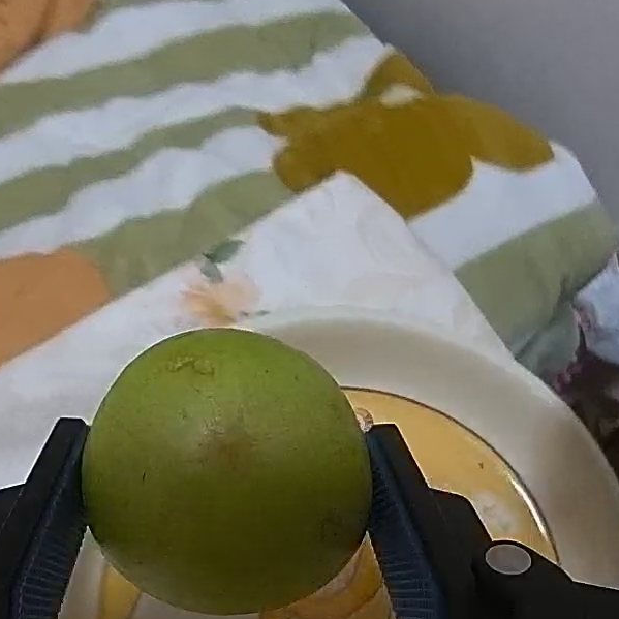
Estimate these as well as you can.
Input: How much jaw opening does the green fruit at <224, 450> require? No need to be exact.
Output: Approx. 0.05 metres
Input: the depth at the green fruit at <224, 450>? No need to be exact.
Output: Approx. 0.09 metres
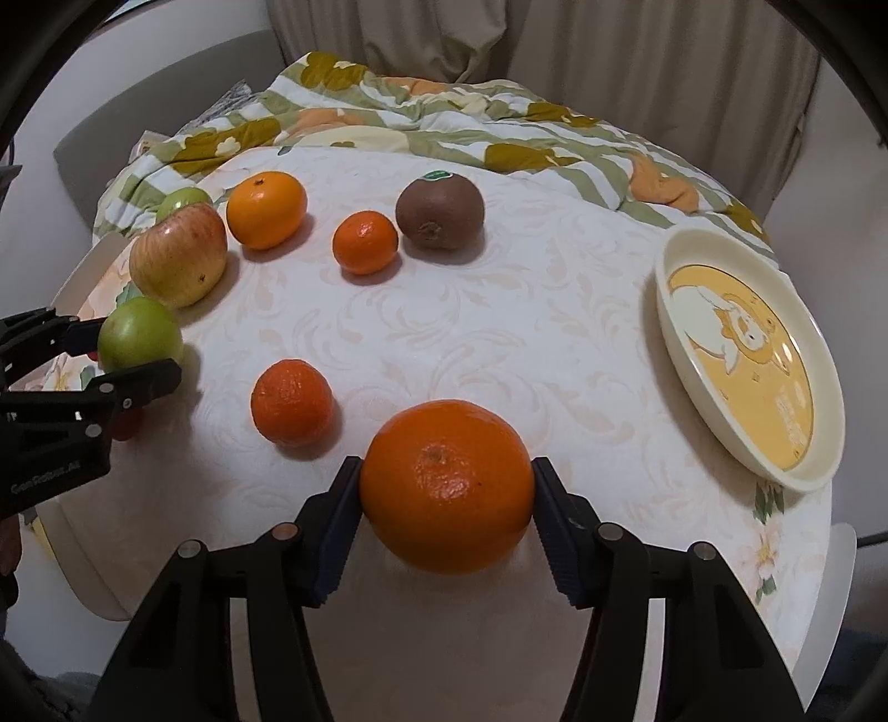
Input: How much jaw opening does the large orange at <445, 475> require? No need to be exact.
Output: Approx. 0.05 metres
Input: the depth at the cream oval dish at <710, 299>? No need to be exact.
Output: Approx. 0.18 metres
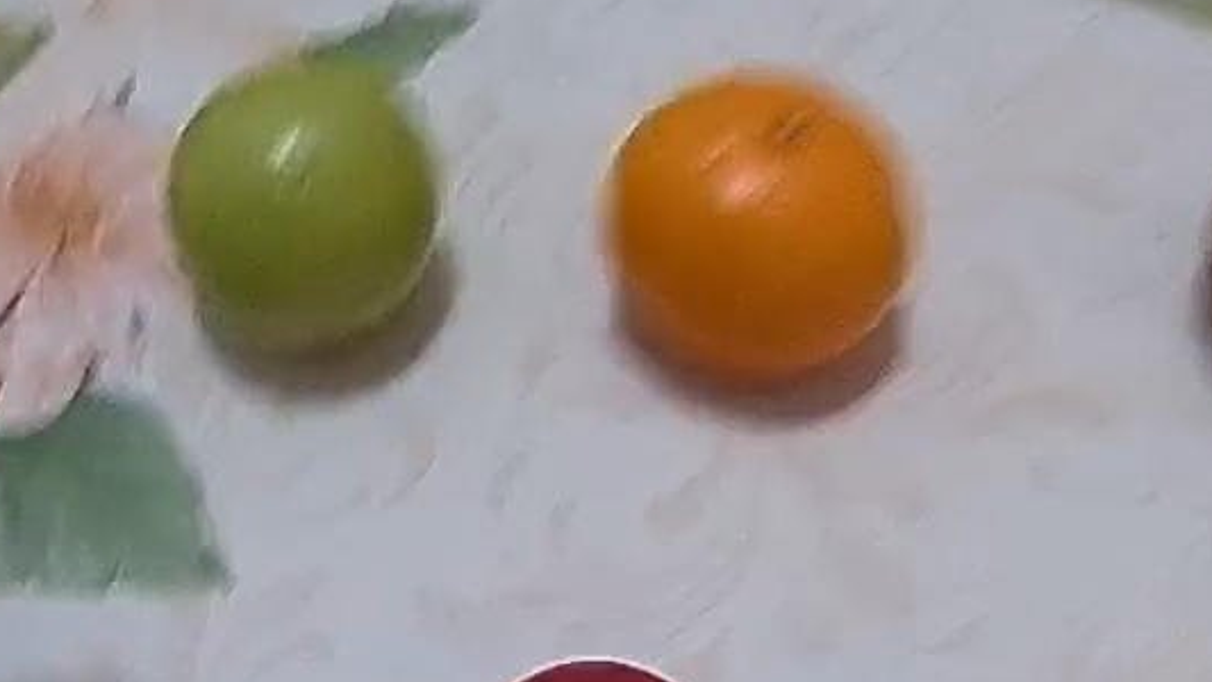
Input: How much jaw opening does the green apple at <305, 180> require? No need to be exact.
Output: Approx. 0.05 metres
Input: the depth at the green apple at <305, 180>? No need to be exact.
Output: Approx. 0.25 metres
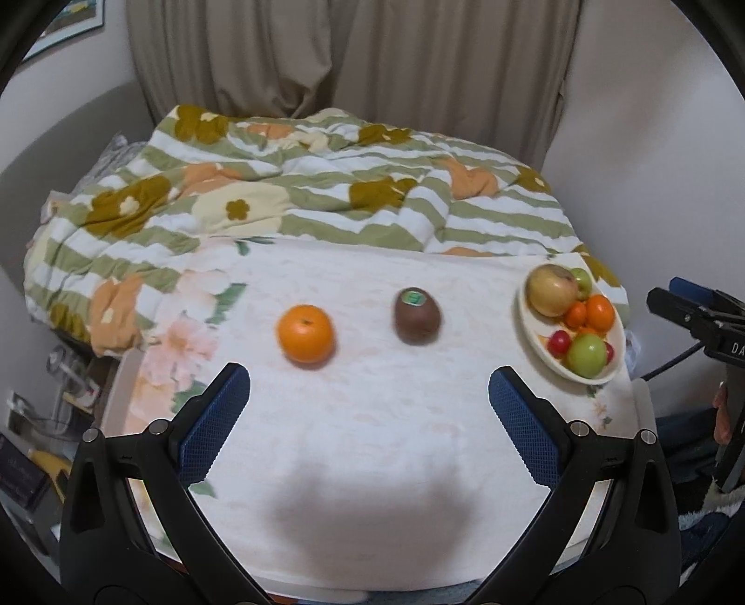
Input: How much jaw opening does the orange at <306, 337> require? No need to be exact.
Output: Approx. 0.06 metres
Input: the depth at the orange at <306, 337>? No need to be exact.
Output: Approx. 0.26 metres
